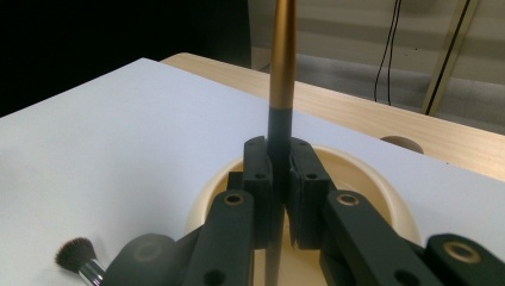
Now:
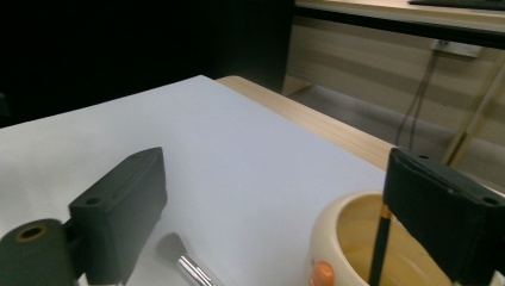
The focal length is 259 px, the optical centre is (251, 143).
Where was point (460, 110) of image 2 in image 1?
[433, 51]
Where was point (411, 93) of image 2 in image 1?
[382, 43]
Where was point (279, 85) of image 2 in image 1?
[248, 59]
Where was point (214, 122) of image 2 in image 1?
[150, 105]
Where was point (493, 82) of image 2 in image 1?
[462, 16]
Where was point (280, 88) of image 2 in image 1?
[249, 62]
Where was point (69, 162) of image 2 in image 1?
out of view
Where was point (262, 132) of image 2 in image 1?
[201, 107]
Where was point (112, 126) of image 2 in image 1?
[35, 131]
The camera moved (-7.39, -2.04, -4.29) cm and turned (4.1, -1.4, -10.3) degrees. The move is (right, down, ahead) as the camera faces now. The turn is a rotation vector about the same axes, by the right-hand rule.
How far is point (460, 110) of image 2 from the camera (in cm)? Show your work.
In image 1: (433, 51)
Lens distortion: small
With the camera's turn undone = (433, 51) rotated by (-4.1, 1.4, 10.3) degrees = (451, 104)
Shift in x = 451 - 460 = -9 px, too small to triangulate
Estimated depth ~ 116.4 cm
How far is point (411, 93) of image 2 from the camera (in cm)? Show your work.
In image 1: (382, 43)
Lens distortion: small
With the camera's turn undone = (382, 43) rotated by (-4.1, 1.4, 10.3) degrees = (401, 88)
Shift in x = 401 - 411 = -10 px
Pixels from centre = 401 - 251 = 150 px
Depth = (focal length * move right - pixels from centre * move ahead) / shift = (259 * (-7.39) - 150 * (-4.29)) / (-10) = (-1914.01 - (-643.5)) / (-10) = -1270.51 / (-10) = 127.1 cm
